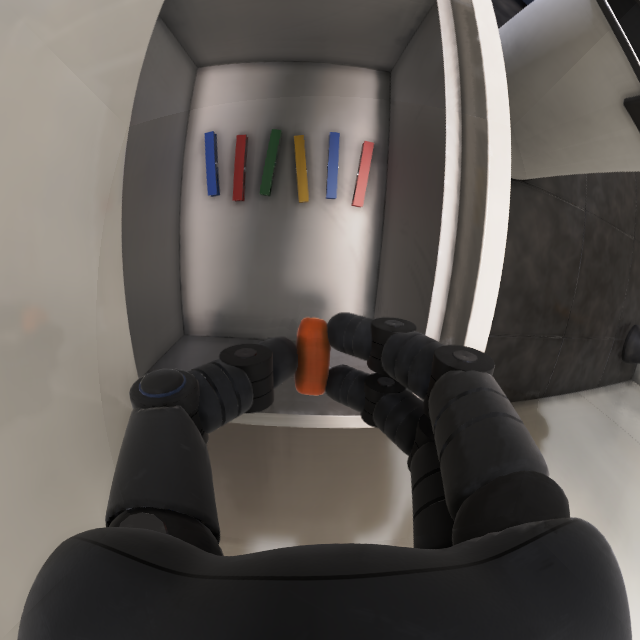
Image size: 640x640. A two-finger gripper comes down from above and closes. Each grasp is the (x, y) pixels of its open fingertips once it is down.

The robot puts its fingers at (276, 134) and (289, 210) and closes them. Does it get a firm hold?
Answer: No

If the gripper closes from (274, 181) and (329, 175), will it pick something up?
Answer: No

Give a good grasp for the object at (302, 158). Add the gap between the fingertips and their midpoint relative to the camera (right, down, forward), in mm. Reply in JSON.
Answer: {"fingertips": [[285, 170], [316, 167]], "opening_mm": 33, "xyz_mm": [-20, -157, 267]}

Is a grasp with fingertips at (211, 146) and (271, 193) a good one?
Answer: No

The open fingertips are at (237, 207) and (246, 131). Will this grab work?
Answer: Yes

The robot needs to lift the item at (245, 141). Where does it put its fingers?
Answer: [[226, 169], [257, 168]]

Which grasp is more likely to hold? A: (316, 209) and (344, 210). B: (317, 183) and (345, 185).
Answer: B

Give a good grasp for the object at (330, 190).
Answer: [[316, 165], [347, 167]]

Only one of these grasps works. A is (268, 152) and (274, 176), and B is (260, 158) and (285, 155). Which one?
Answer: B

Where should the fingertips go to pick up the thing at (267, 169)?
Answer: [[255, 162], [286, 165]]

